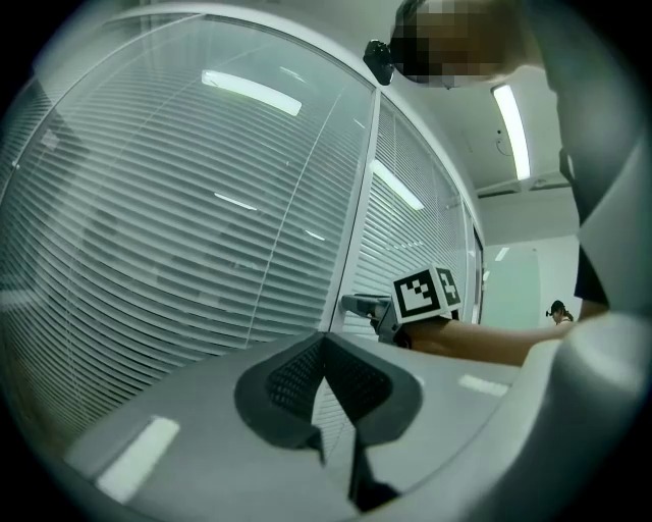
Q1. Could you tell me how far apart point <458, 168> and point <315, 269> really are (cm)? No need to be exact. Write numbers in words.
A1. One hundred eighty-seven centimetres.

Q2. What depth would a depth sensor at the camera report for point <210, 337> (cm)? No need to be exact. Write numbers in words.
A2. Twenty-two centimetres.

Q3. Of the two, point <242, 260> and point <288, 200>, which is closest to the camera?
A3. Point <242, 260>.

